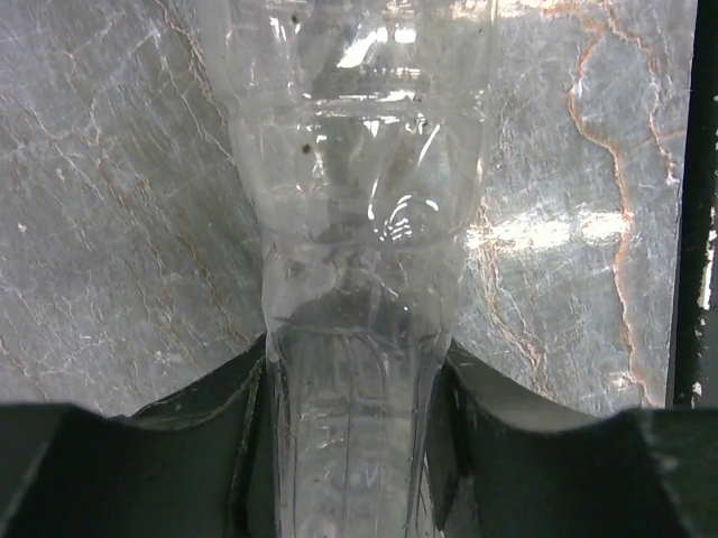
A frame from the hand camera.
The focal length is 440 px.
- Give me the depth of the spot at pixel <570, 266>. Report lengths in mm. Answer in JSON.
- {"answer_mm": 143}
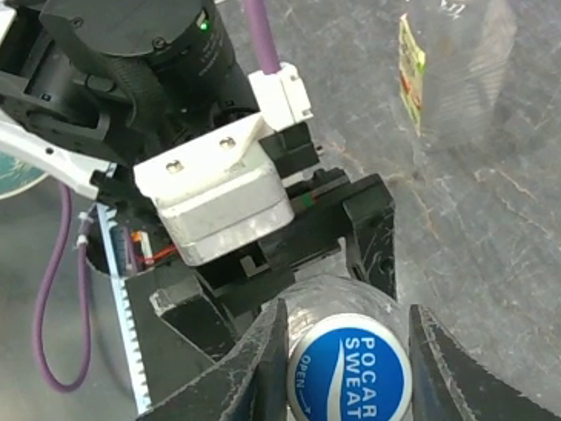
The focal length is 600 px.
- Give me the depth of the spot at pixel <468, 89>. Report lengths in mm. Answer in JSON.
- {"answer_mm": 493}
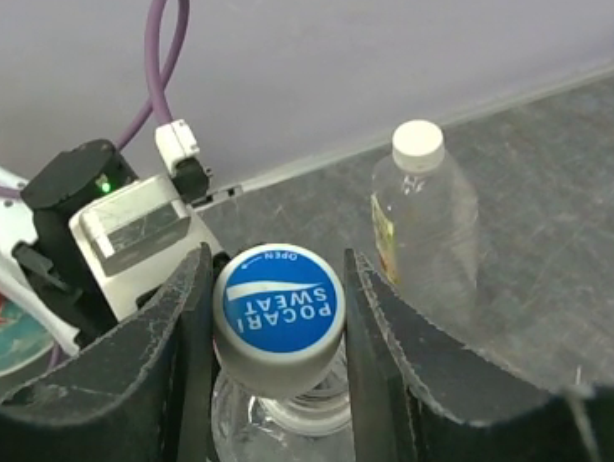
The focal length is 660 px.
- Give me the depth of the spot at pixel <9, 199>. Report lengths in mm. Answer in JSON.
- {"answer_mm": 456}
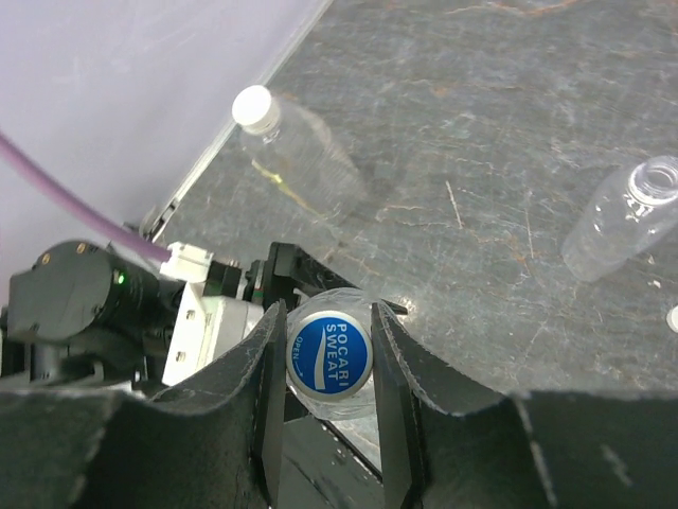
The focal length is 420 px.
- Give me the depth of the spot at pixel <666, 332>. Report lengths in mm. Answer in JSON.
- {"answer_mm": 419}
